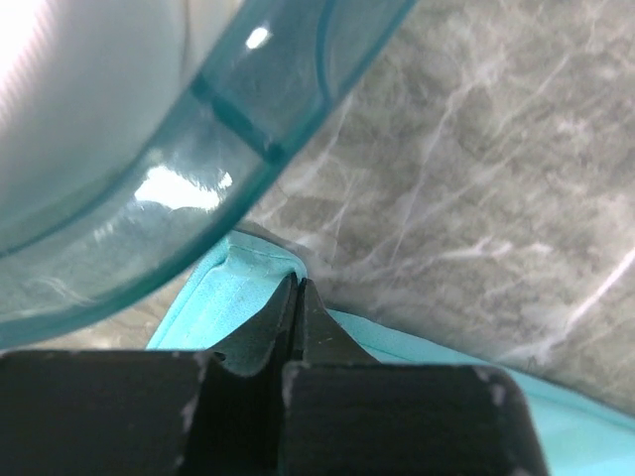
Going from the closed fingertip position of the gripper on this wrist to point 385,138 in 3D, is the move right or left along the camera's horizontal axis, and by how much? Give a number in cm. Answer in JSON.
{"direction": "right", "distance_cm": 3.0}

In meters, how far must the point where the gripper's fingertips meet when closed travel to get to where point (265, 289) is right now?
0.01

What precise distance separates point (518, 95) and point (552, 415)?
135 mm

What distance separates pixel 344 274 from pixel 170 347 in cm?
7.9

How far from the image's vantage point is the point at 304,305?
0.366 ft

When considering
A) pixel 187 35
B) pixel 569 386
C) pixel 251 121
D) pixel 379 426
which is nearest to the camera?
pixel 379 426

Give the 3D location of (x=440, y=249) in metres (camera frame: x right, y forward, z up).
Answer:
(0.047, 0.146, -0.003)

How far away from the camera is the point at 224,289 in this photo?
15.1cm

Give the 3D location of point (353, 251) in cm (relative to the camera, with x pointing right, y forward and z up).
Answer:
(1.4, 14.7, -0.4)

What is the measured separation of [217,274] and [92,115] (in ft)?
0.23

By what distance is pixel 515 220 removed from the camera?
0.14 meters

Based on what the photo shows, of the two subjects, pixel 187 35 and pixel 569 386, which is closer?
pixel 187 35

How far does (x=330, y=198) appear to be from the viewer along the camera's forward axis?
140 millimetres

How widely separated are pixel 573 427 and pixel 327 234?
0.456 feet

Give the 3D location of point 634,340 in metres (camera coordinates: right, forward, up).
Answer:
(0.133, 0.160, -0.042)

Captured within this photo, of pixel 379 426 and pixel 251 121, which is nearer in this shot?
pixel 379 426

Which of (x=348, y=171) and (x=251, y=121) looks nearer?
(x=251, y=121)

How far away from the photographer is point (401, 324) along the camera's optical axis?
0.521ft

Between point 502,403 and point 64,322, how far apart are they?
0.07 m

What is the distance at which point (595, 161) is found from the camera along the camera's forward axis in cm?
13.4

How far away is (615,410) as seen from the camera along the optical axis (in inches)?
6.81

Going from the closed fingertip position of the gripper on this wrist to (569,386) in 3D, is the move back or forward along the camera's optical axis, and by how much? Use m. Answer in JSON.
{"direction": "forward", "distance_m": 0.020}

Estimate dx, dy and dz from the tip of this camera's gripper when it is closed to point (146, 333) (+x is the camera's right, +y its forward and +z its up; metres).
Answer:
(-0.065, 0.013, -0.021)

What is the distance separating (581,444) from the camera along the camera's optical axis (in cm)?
16.9

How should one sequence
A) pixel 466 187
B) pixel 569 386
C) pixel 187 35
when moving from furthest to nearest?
pixel 569 386, pixel 466 187, pixel 187 35

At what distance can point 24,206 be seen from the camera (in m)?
0.14

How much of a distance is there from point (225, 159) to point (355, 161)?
8.9 centimetres
